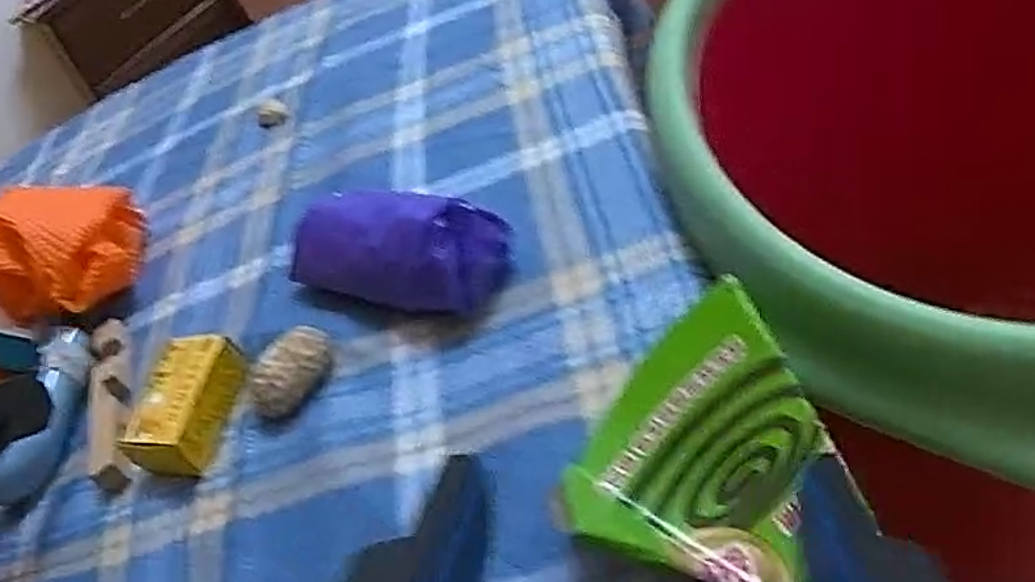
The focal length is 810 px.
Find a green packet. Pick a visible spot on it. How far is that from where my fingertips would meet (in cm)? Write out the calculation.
Where the fingertips would meet: pixel (645, 492), depth ≈ 12.9 cm
Green packet: pixel (702, 462), depth ≈ 14.7 cm
Ahead = object depth - fingertip depth = 14.7 - 12.9 = 1.8 cm
Right of the fingertips ≈ 1.1 cm
Down from the fingertips ≈ -0.1 cm
Distance = sqrt(ahead^2 + right^2 + down^2) = sqrt(1.8^2 + 1.1^2 + (-0.1)^2) = 2.1 cm
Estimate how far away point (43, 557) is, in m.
0.192
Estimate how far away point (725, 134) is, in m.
0.260
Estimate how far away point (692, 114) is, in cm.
21.5
